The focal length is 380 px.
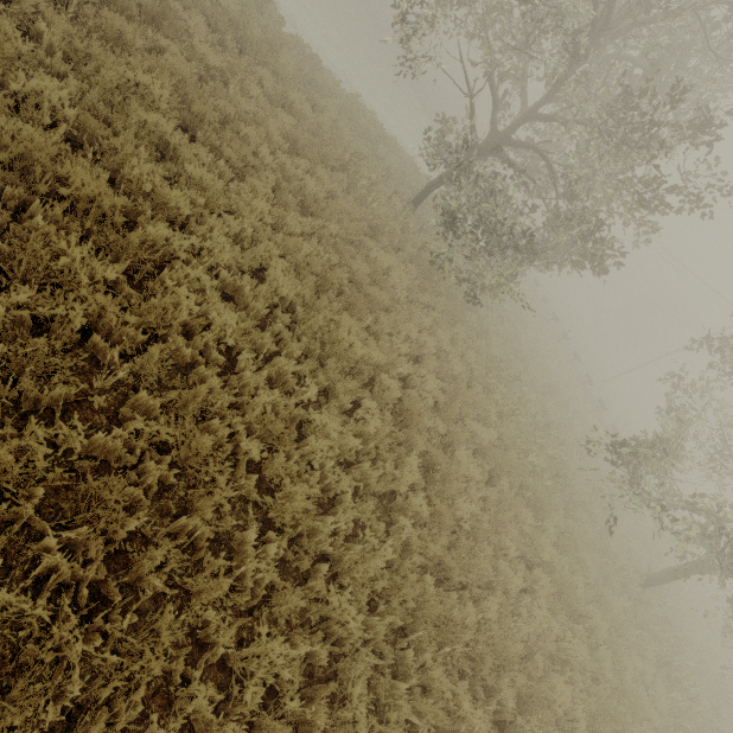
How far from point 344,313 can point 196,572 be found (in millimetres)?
4728

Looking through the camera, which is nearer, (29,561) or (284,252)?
(29,561)

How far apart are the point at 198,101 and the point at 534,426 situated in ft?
41.2

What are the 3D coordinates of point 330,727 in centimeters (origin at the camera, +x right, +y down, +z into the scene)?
(-34, 347, 366)

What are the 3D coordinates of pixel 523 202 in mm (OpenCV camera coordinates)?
(5146, -5369, 12370)

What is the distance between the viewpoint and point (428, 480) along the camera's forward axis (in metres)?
7.40

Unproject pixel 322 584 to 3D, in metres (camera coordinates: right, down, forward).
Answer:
(-0.50, 2.47, 4.31)

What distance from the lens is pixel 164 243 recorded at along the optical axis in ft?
16.4

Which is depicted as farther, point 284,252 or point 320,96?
point 320,96

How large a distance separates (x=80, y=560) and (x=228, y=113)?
8.58 metres

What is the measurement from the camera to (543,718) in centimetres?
563

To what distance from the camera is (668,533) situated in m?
23.1

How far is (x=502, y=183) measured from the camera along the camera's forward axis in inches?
481

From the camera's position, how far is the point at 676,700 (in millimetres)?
10215

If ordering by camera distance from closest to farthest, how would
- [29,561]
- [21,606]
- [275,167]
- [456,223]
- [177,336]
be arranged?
1. [21,606]
2. [29,561]
3. [177,336]
4. [275,167]
5. [456,223]

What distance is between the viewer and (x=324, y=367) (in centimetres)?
650

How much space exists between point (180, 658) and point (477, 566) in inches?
182

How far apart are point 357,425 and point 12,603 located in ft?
14.5

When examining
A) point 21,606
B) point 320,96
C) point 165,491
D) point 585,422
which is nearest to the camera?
point 21,606

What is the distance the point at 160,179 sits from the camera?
18.8 ft

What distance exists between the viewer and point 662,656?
431 inches

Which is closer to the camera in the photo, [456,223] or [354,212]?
[354,212]

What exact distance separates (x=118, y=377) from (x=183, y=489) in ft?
4.33
